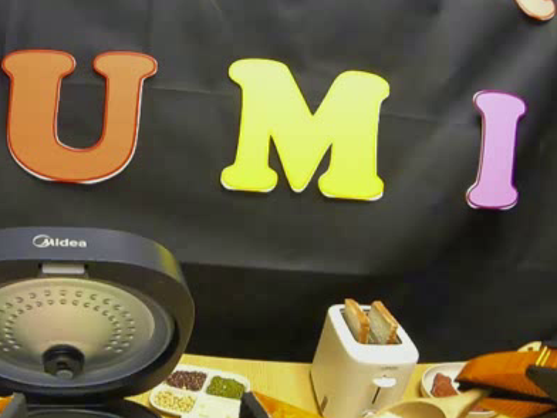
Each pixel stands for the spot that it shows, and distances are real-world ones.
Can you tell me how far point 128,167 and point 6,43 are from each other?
39.3cm

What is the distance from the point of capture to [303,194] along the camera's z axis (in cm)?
93.1

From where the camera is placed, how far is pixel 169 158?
33.74 inches

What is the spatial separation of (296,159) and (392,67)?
324 mm

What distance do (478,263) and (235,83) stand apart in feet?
2.280

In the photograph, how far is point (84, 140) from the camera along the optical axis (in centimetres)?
81.0

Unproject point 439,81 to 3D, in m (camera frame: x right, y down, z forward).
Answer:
(0.379, -0.312, 0.946)

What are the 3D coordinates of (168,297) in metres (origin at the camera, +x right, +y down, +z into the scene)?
(-0.079, 0.075, 0.323)

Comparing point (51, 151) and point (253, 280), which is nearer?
point (51, 151)

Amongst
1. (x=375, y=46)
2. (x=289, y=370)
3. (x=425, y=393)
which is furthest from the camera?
(x=375, y=46)

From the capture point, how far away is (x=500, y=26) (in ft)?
3.049

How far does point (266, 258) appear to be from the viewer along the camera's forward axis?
920 mm

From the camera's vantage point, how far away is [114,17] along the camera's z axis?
788mm

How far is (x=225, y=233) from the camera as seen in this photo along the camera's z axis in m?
0.899

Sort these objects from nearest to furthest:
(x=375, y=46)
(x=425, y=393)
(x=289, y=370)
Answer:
(x=425, y=393)
(x=289, y=370)
(x=375, y=46)

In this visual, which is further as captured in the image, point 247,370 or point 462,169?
point 462,169

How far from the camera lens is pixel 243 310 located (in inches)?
36.26

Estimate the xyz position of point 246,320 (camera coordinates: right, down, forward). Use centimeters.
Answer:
(-5.9, 26.4, 92.6)

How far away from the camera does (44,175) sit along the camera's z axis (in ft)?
2.607

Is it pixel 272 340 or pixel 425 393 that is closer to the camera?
pixel 425 393

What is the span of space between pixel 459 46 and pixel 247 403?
103.2cm

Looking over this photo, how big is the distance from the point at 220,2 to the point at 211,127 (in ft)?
0.981

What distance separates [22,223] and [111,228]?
0.185m
